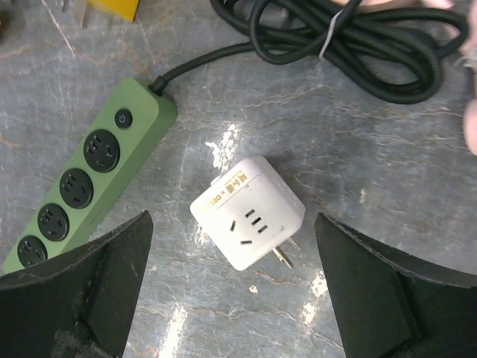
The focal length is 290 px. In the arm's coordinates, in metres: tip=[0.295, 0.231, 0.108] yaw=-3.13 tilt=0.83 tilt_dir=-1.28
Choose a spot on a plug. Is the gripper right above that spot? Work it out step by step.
Plug: pixel (247, 212)
Where the gripper would land: (251, 207)
Error right in the image ≈ -0.002 m
Error up in the image ≈ -0.003 m
Image right, in the arm's axes = (cos(yaw), sin(yaw)) = (cos(-3.13), sin(-3.13)) = (-1.000, -0.012)
Image up, in the arm's axes = (-sin(yaw), cos(yaw)) = (0.012, -1.000)
Move = error right × image right + error up × image up = -0.002 × (-1.000, -0.012) + (-0.003) × (0.012, -1.000) = (0.002, 0.003) m
New position = tip + move = (0.295, 0.231) + (0.002, 0.003) = (0.297, 0.234) m
Length of the move = √(0.002² + 0.003²) = 0.004 m
Lined up (within 0.02 m)? 0.004 < 0.02, so yes
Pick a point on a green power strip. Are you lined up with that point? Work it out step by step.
Green power strip: pixel (90, 171)
Where the gripper would land: (251, 207)
Error right in the image ≈ -0.151 m
Error up in the image ≈ 0.021 m
Image right, in the arm's axes = (cos(yaw), sin(yaw)) = (cos(-3.13), sin(-3.13)) = (-1.000, -0.012)
Image up, in the arm's axes = (-sin(yaw), cos(yaw)) = (0.012, -1.000)
Move = error right × image right + error up × image up = -0.151 × (-1.000, -0.012) + 0.021 × (0.012, -1.000) = (0.151, -0.019) m
New position = tip + move = (0.295, 0.231) + (0.151, -0.019) = (0.446, 0.212) m
Length of the move = √(0.151² + (-0.019)²) = 0.152 m
Lined up (within 0.02 m)? 0.152 ≥ 0.02, so no
